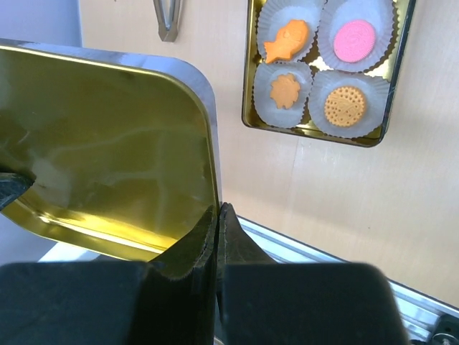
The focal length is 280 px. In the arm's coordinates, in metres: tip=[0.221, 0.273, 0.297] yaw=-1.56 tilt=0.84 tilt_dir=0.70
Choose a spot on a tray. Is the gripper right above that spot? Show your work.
Tray: at (388, 68)
Spot straight below the gripper: (350, 143)
Error right in the image ≈ 0.037 m
Error up in the image ≈ 0.087 m
Image right, in the arm's axes = (cos(yaw), sin(yaw)) = (cos(-1.56), sin(-1.56)) = (0.011, -1.000)
Image up, in the arm's axes = (-sin(yaw), cos(yaw)) = (1.000, 0.011)
Move = error right × image right + error up × image up = 0.037 × (0.011, -1.000) + 0.087 × (1.000, 0.011) = (0.087, -0.036) m
Goal = tip + move = (0.221, 0.273) + (0.087, -0.036) = (0.308, 0.237) m
Distance to move = √(0.087² + (-0.036)²) = 0.094 m
Lined up (within 0.02 m)? 0.094 ≥ 0.02, so no
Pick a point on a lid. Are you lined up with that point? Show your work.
Lid: at (115, 141)
Spot straight below the gripper: (350, 143)
Error right in the image ≈ -0.056 m
Error up in the image ≈ 0.036 m
Image right, in the arm's axes = (cos(yaw), sin(yaw)) = (cos(-1.56), sin(-1.56)) = (0.011, -1.000)
Image up, in the arm's axes = (-sin(yaw), cos(yaw)) = (1.000, 0.011)
Move = error right × image right + error up × image up = -0.056 × (0.011, -1.000) + 0.036 × (1.000, 0.011) = (0.035, 0.056) m
Goal = tip + move = (0.221, 0.273) + (0.035, 0.056) = (0.256, 0.329) m
Distance to move = √(0.035² + 0.056²) = 0.066 m
Lined up (within 0.02 m)? 0.066 ≥ 0.02, so no
